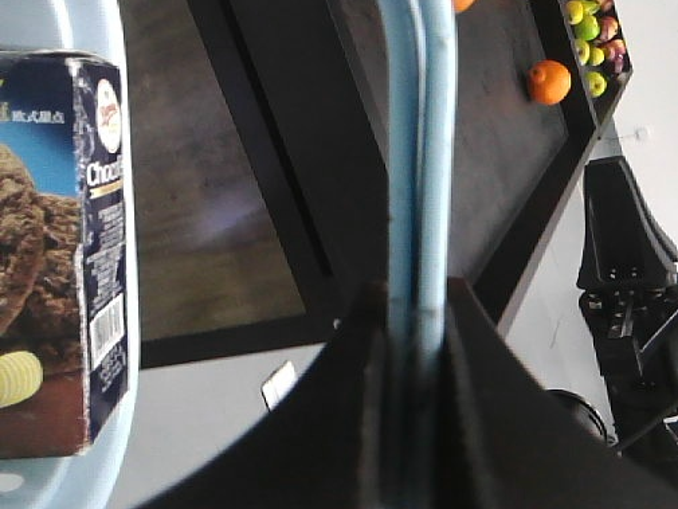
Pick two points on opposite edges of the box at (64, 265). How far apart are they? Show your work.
True size ~ 12.2 cm
Endpoints: (64, 53), (64, 454)
Size in pixels = 454 - 53 = 401 px
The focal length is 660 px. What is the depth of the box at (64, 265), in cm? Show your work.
Depth = focal length * true size / size in pixels = 660 * 12.2 / 401 = 20.1 cm
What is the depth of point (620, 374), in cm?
37.7
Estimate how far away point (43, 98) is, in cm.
19.7
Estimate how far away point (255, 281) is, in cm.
76.5
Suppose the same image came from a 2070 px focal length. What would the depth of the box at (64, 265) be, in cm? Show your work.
Depth = focal length * true size / size in pixels = 2070 * 12.2 / 401 = 63.0 cm
